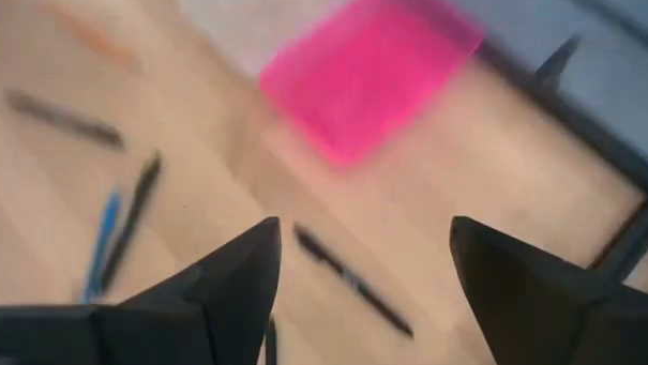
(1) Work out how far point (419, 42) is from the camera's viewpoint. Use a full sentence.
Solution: The distance between the camera and point (419, 42) comes out to 38.7 cm.
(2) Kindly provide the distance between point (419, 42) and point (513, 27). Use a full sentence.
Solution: The estimated distance from point (513, 27) to point (419, 42) is 11.5 cm.
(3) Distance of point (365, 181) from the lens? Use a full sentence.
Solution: The range from the camera to point (365, 181) is 34.5 cm.
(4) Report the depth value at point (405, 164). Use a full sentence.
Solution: In this image, the depth of point (405, 164) is roughly 35.0 cm.
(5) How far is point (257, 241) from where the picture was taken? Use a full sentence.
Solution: Point (257, 241) lies at roughly 8.7 cm from the camera.
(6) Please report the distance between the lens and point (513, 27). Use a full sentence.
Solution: The distance between the lens and point (513, 27) is 39.3 cm.
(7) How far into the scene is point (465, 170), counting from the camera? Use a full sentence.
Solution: From where the picture was taken, point (465, 170) is about 34.8 cm away.
